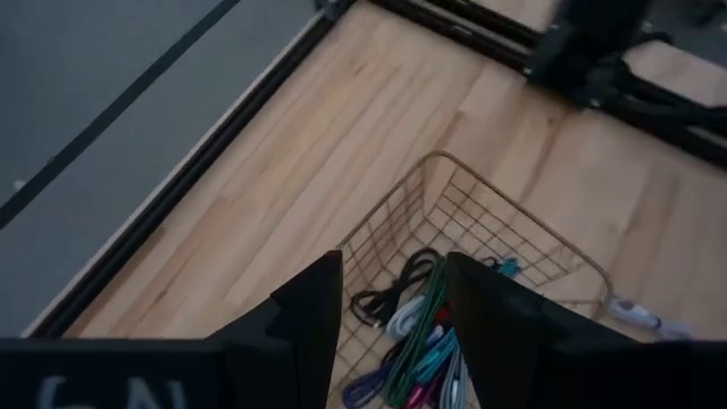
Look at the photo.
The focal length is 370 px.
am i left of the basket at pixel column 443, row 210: Yes.
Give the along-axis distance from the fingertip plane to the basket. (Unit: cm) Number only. 36.8
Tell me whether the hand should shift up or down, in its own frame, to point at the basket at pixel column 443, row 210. down
